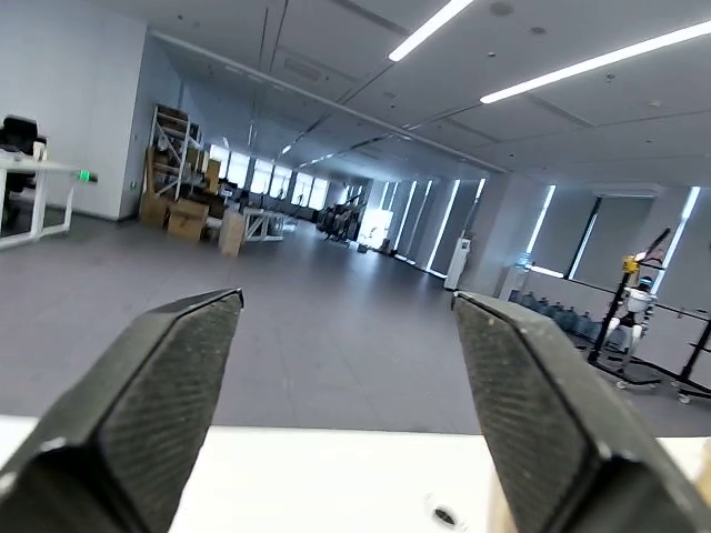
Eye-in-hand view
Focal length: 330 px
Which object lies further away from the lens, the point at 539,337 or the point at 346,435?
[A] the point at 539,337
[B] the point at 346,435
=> B
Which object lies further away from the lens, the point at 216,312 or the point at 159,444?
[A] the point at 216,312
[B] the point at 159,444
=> A
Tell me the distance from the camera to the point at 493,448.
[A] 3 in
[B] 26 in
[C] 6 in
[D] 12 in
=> A
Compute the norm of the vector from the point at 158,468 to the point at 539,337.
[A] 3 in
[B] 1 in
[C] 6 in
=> A
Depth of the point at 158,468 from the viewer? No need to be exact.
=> 2 in
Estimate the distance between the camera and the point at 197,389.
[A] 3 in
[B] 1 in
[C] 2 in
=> A
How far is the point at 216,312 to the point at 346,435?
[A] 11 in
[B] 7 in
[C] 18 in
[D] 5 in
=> C
